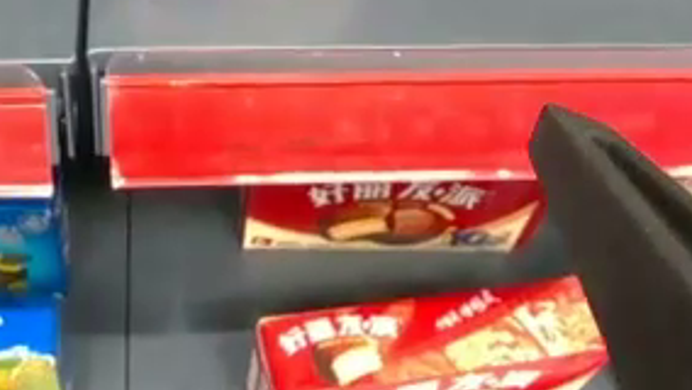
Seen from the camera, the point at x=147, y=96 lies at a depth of 26.9 cm.
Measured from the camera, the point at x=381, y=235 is 73.6 cm away.
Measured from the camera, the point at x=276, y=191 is 67.1 cm away.
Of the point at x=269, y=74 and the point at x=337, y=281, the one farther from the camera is the point at x=337, y=281.
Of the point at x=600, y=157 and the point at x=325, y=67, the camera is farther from the point at x=325, y=67.
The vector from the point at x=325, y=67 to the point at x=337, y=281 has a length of 45.0 cm.
